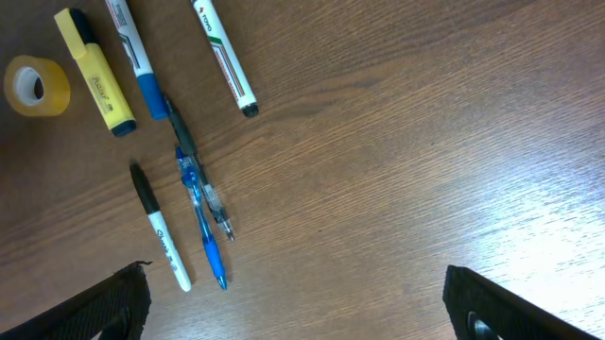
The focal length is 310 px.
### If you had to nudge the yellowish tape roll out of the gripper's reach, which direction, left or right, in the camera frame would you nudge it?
Left.

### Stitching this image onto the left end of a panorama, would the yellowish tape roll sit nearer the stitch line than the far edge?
No.

